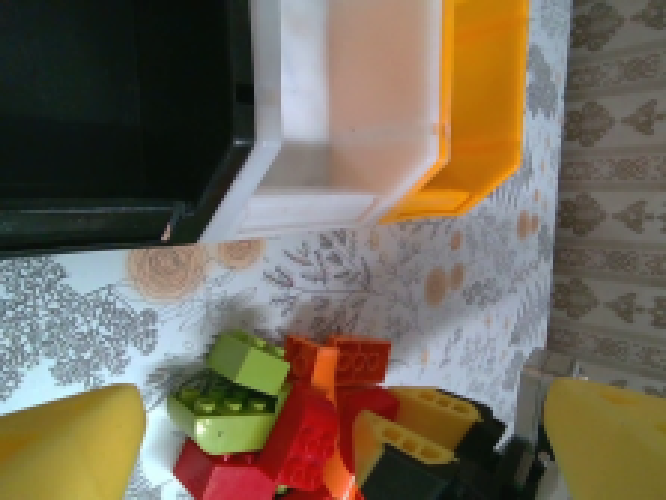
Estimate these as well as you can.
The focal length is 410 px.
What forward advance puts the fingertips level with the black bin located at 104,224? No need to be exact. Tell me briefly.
Estimated 0.07m.

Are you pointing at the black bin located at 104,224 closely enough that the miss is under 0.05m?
nope

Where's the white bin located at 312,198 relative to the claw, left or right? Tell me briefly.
Hmm, left.

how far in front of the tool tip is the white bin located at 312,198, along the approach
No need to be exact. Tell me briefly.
0.13m.

